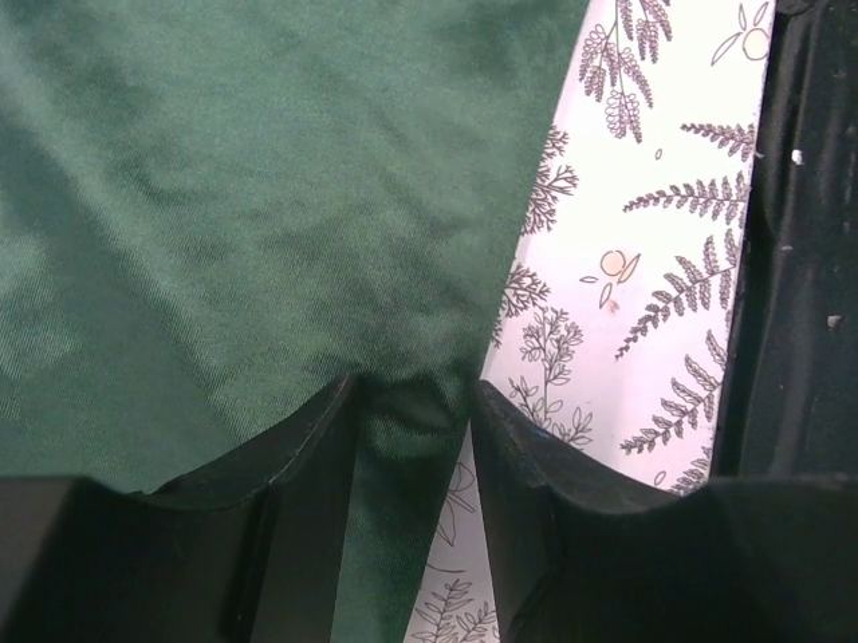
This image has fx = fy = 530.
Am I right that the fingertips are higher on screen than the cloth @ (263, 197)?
no

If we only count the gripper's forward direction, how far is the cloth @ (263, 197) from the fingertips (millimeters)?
37 mm

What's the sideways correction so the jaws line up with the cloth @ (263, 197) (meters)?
left 0.041 m

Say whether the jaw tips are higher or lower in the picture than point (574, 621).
higher

